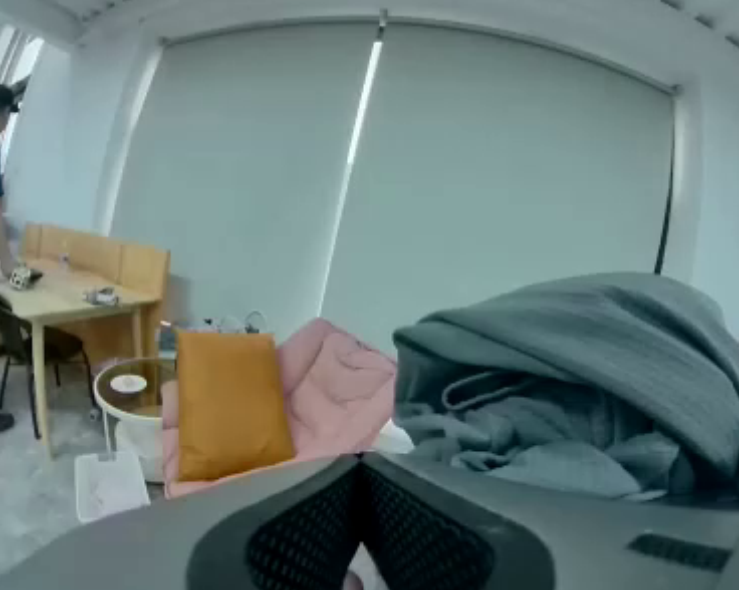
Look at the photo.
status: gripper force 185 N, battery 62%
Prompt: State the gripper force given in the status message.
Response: 185 N

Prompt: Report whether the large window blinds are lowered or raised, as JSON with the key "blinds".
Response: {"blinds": "lowered"}

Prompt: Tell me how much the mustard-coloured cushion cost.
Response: I can't tell what the cushion cost from a photo.

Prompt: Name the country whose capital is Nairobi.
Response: Nairobi is the capital of Kenya.

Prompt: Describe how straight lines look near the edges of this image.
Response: They look curved, as if taken through a wide-angle lens.

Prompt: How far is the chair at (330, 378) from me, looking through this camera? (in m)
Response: 1.09 m.

